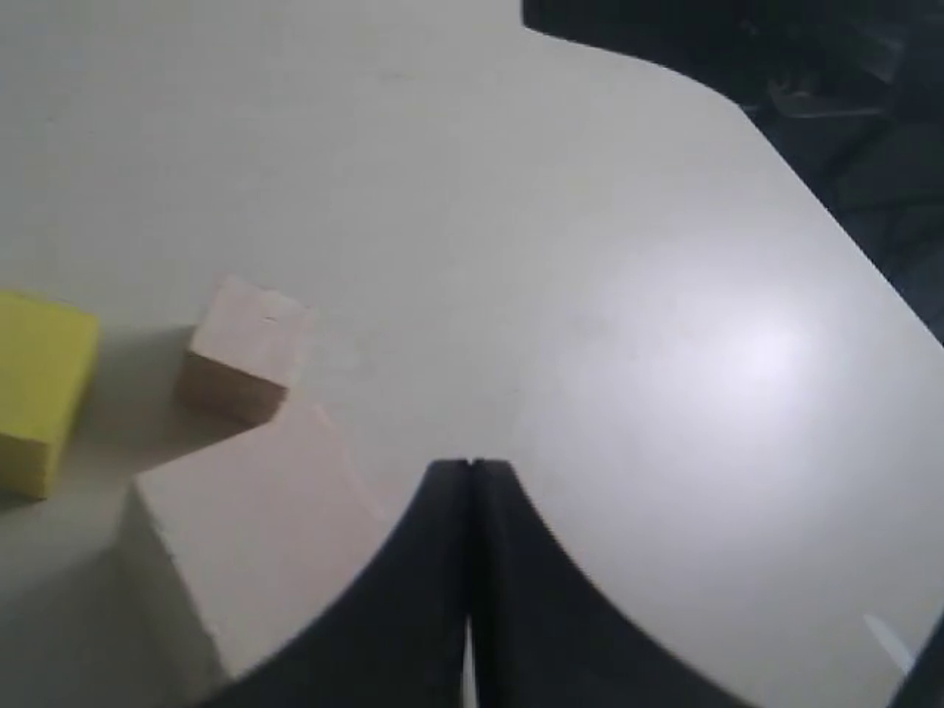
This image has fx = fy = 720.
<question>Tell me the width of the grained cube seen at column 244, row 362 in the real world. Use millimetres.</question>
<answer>51</answer>
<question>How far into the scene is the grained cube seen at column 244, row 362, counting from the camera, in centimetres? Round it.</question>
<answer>34</answer>
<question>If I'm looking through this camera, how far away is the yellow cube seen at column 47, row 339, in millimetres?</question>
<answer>294</answer>
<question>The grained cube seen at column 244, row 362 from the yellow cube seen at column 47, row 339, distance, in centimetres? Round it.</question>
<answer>8</answer>
